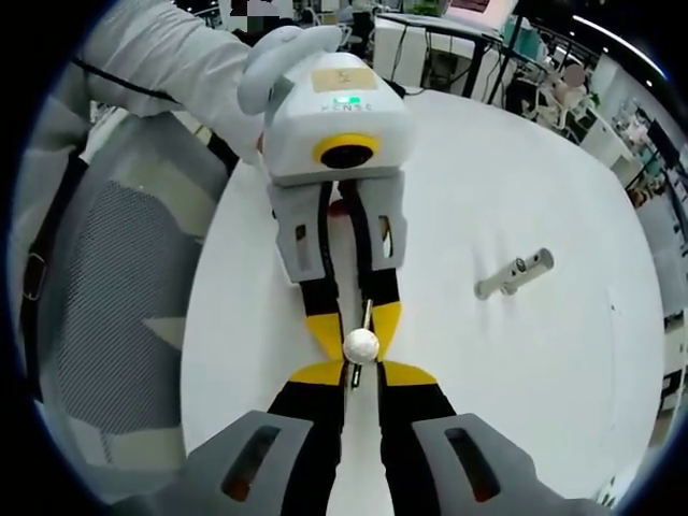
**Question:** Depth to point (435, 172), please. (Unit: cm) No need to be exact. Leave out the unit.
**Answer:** 25

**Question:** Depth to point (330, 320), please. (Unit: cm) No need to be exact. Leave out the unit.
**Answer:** 14

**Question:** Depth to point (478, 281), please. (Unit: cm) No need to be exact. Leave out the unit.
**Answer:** 20

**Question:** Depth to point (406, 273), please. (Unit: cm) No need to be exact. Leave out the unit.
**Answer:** 20

